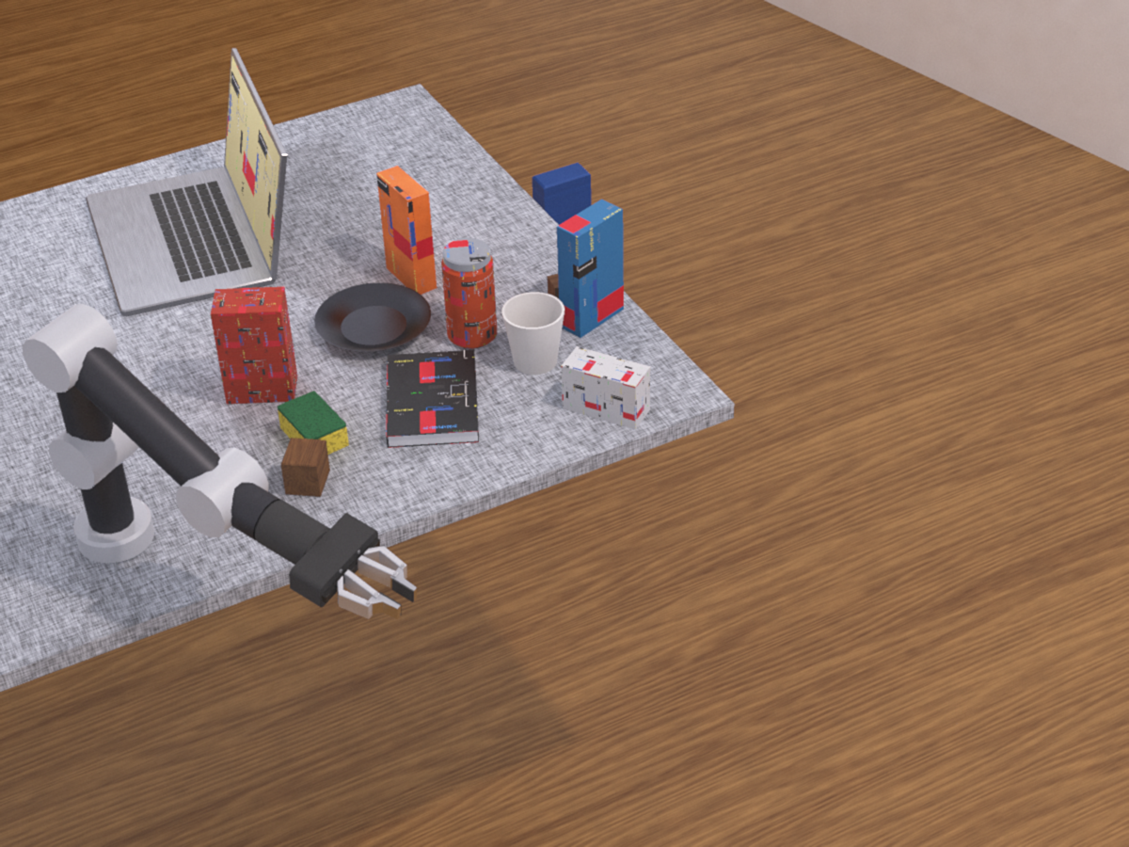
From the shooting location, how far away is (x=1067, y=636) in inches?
139.62

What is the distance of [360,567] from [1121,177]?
3155 millimetres

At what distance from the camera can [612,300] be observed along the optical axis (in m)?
2.767

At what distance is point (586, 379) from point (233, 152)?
2.698 feet

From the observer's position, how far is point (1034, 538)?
12.317 ft

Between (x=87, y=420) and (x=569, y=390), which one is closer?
(x=87, y=420)

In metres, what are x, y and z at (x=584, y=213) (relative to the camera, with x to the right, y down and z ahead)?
(0.029, -0.298, 2.680)

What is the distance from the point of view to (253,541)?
243.0 cm

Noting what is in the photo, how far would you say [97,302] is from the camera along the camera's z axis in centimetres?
284.8

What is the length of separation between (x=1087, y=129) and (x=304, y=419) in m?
2.930

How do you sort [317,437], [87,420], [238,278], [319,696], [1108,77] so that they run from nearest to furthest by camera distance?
[87,420], [317,437], [238,278], [319,696], [1108,77]

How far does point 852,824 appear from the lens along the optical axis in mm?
3221

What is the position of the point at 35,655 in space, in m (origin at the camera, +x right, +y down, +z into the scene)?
(-0.639, 0.280, 2.284)

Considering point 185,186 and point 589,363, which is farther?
point 185,186

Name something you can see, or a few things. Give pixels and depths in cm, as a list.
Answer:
- sponge (313, 421): 255.3 cm
- laptop (199, 217): 299.7 cm

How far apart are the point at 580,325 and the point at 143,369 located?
2.068 ft

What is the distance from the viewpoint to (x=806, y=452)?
3.976 m

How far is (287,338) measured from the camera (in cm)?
260.4
